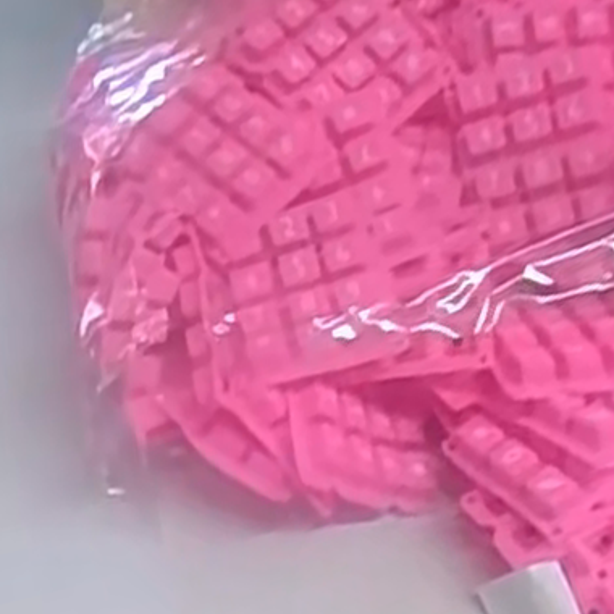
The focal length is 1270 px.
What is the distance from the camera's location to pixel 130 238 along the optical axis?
38.6 centimetres

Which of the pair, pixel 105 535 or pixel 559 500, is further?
pixel 105 535

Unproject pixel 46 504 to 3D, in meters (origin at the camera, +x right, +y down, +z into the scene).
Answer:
(-0.084, 0.063, 0.407)

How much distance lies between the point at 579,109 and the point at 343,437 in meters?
0.126

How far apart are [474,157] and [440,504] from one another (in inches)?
4.32

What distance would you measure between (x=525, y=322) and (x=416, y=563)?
7.9cm

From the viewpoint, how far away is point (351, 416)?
1.258 ft

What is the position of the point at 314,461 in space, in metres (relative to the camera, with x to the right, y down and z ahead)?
(0.002, 0.044, 0.367)

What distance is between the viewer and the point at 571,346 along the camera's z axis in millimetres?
377

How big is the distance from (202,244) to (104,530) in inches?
3.72

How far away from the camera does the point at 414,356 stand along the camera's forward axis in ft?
1.231

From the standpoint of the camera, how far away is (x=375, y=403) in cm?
40.2

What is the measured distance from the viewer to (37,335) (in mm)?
488

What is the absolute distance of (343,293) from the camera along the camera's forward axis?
0.372 metres

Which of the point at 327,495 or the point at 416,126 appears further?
the point at 416,126

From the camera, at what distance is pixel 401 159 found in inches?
15.86

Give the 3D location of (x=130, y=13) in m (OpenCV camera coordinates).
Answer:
(-0.069, -0.115, 0.492)

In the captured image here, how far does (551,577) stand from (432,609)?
0.130 ft

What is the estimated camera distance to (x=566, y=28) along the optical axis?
1.365ft

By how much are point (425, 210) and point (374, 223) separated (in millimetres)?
20

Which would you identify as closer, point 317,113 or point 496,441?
point 496,441
